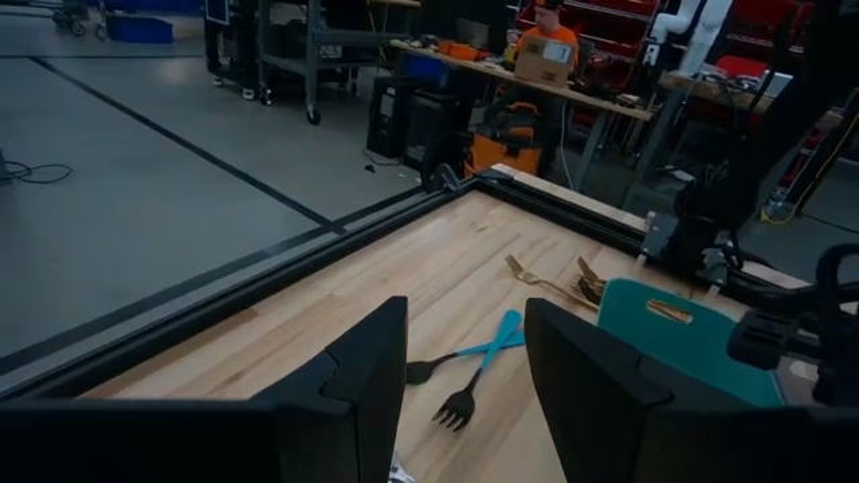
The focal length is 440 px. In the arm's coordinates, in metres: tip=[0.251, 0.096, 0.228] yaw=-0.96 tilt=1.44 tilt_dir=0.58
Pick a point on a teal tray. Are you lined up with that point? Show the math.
Teal tray: pixel (685, 334)
Spot straight below the gripper: below the image
Offset right in the image ≈ 0.298 m
Offset up in the image ≈ 0.275 m
Image right, in the arm's axes = (cos(yaw), sin(yaw)) = (cos(-0.96), sin(-0.96)) = (0.574, -0.819)
Image up, in the arm's axes = (-sin(yaw), cos(yaw)) = (0.819, 0.574)
Move = offset right × image right + offset up × image up = 0.298 × (0.574, -0.819) + 0.275 × (0.819, 0.574) = (0.396, -0.086) m
Goal = tip + move = (0.251, 0.096) + (0.396, -0.086) = (0.647, 0.010) m
Distance to move = √(0.396² + (-0.086)²) = 0.405 m
Lined up (within 0.02 m)? 0.405 ≥ 0.02, so no
